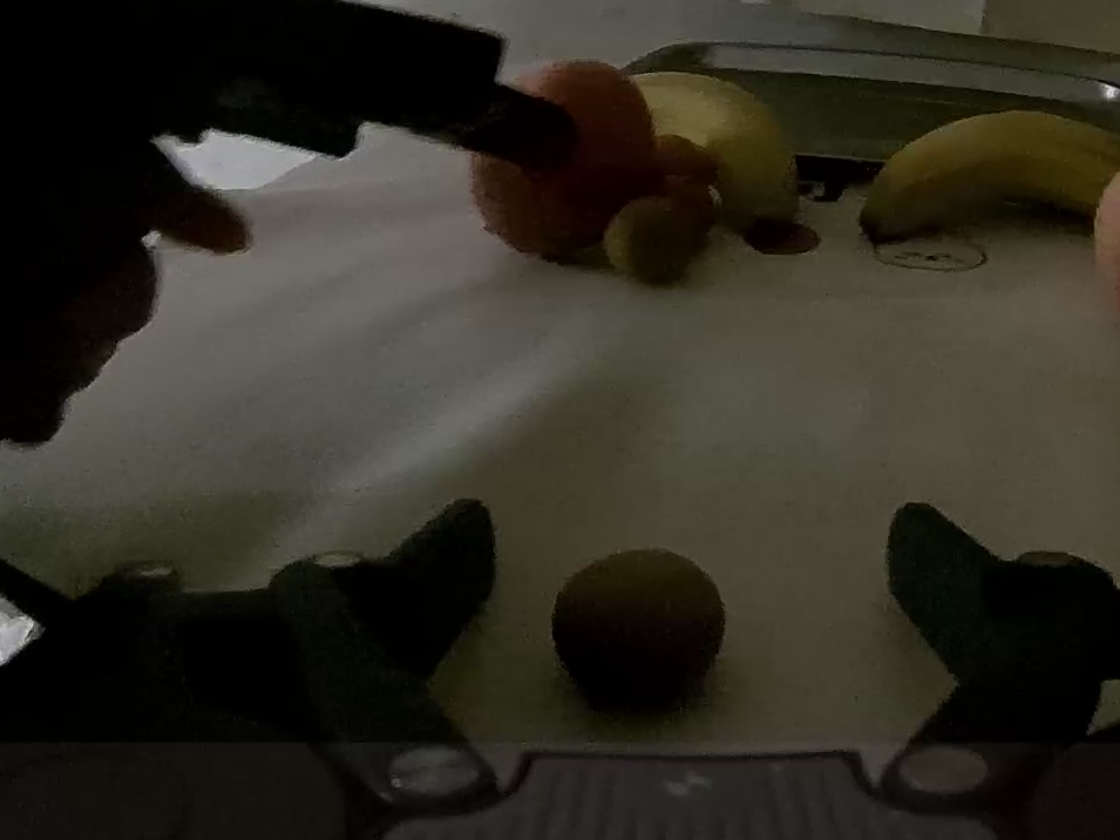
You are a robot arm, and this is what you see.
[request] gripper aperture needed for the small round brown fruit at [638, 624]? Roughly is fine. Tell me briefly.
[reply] 30 millimetres or so.
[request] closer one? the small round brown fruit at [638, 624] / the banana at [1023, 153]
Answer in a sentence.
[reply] The small round brown fruit sits closer.
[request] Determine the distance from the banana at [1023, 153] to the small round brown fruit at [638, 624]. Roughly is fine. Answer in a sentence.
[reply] It's about 248 millimetres.
